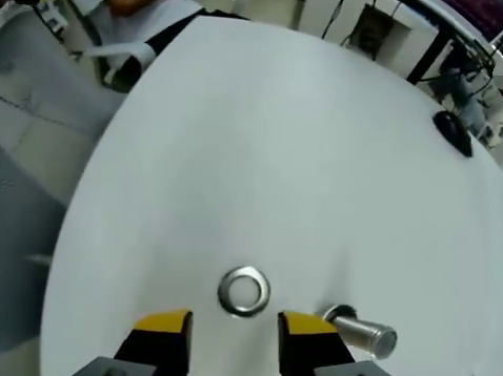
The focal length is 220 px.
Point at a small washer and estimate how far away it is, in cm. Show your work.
Location: (243, 311)
Edges: (220, 304), (266, 281)
Apparent size = √((266 − 220)² + (304 − 281)²) = 51 px
Physical size ≈ 3.6 cm
Depth = focal length × physical size / apparent size = 220 × 3.6 / 51 = 15.5 cm
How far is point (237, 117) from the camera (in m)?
0.189
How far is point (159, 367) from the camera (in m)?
0.061
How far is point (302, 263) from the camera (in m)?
0.155
